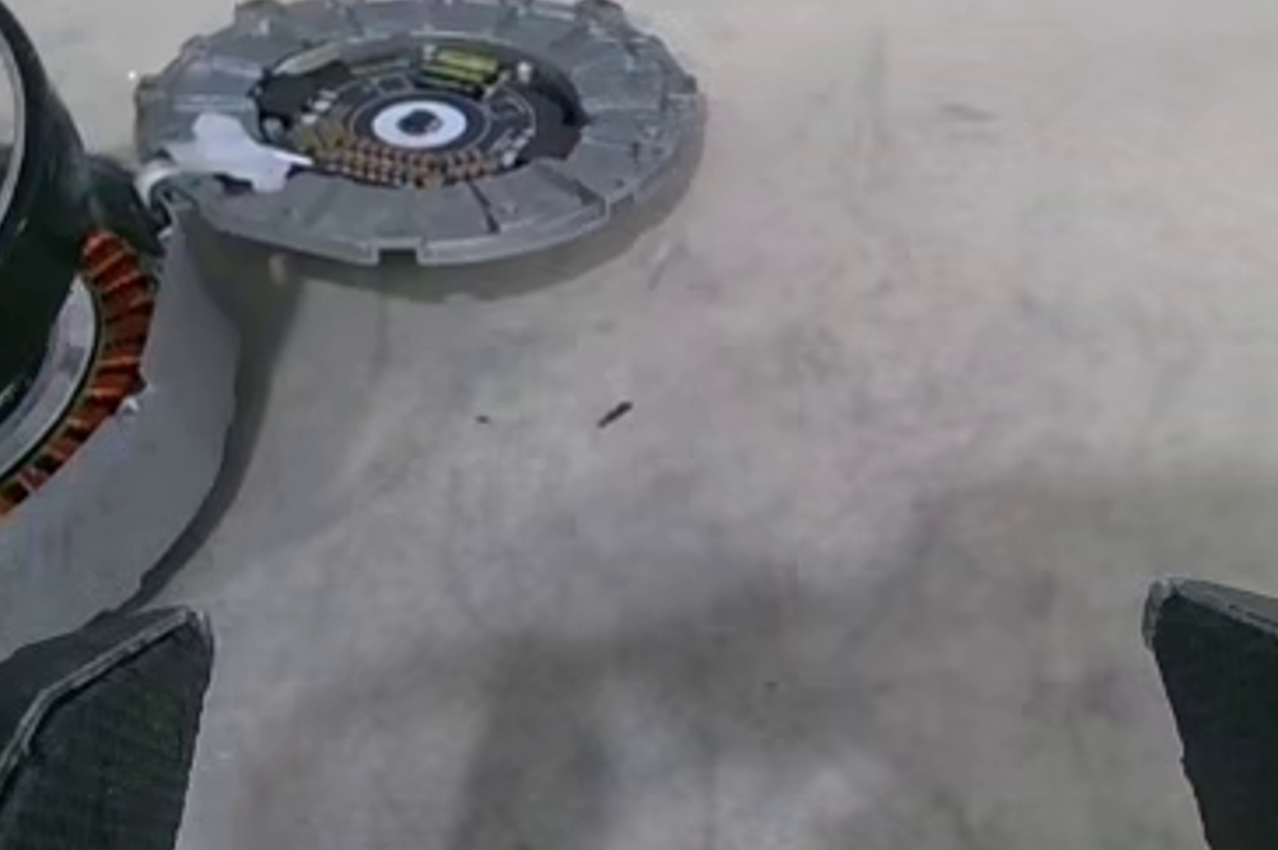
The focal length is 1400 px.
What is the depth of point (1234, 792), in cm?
9.0
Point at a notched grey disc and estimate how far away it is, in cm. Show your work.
Pixel: (470, 127)
Edges: (138, 118), (702, 118)
Size in pixels = 702 - 138 = 564 px
Actual size ≈ 8.8 cm
Distance = focal length * actual size / size in pixels = 1400 * 8.8 / 564 = 21.8 cm
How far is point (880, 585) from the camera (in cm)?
16.3
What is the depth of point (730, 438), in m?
0.180
